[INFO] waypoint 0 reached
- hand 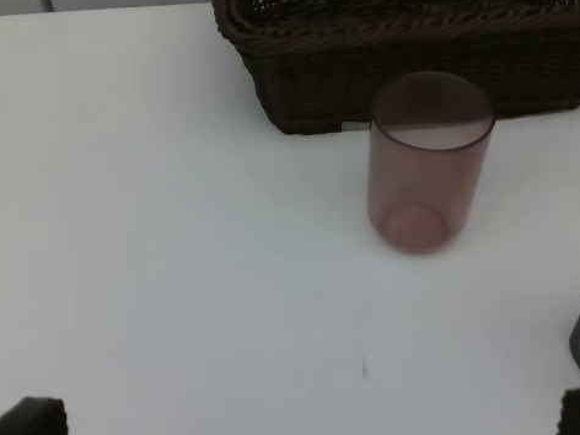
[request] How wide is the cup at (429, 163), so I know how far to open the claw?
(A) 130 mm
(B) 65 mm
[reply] (B) 65 mm
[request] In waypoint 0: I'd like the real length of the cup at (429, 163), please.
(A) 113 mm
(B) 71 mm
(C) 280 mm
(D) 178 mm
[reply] (A) 113 mm
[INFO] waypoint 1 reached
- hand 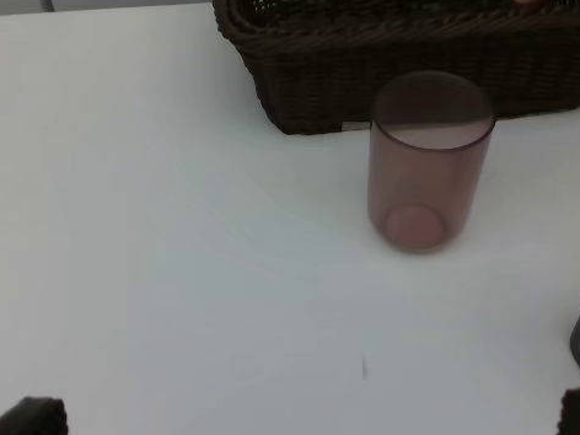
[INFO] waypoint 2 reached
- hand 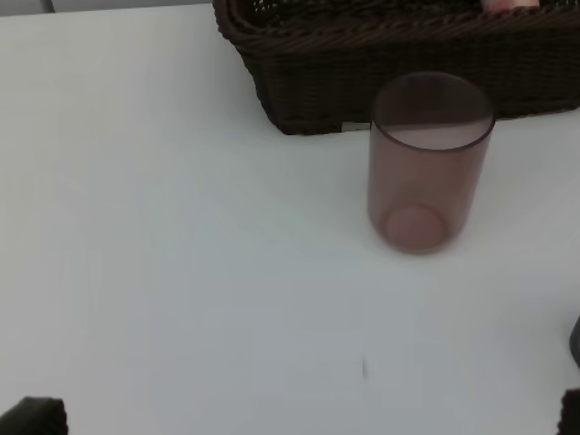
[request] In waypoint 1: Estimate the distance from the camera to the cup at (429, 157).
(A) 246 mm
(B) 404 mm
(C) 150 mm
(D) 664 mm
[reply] (B) 404 mm
